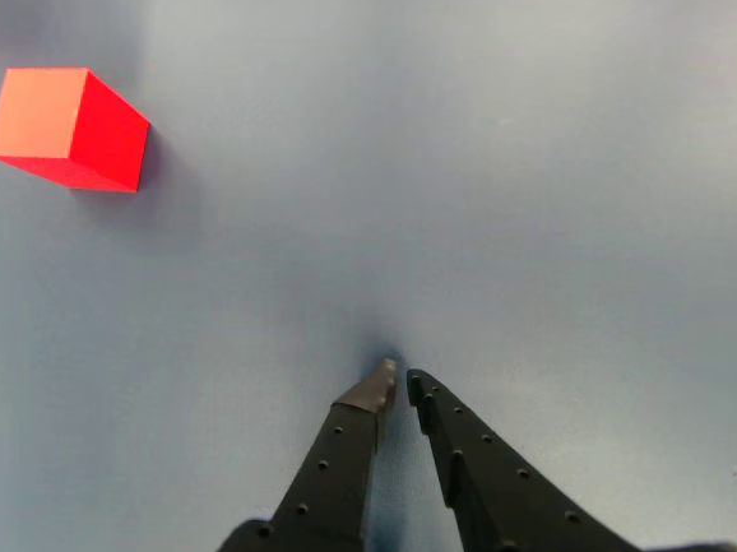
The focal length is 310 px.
Check which of the spot at x=481, y=123 and the red cube at x=69, y=128 is farther from the camera.
the spot at x=481, y=123
Of the two, the spot at x=625, y=510 and the spot at x=144, y=68, which one is farther back?
the spot at x=144, y=68
How far off is the spot at x=35, y=443 from whoever took this picture?
around 14.1 centimetres
From where this photo was taken, how far away is the spot at x=552, y=465?
around 14.5 centimetres
